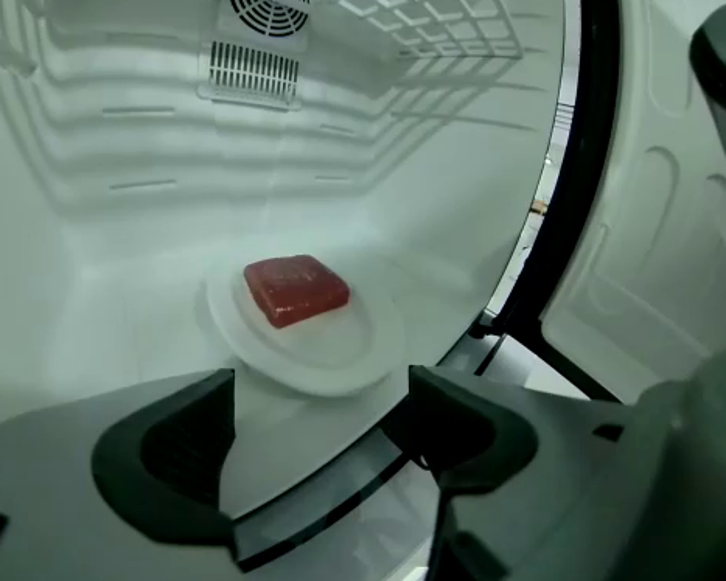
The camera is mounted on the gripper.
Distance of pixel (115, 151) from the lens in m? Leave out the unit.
0.094
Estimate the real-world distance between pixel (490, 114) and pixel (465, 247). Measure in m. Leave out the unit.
0.145
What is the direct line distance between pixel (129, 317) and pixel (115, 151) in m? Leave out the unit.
0.123
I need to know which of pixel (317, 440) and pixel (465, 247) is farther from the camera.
pixel (465, 247)
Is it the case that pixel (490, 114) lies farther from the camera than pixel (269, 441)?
yes
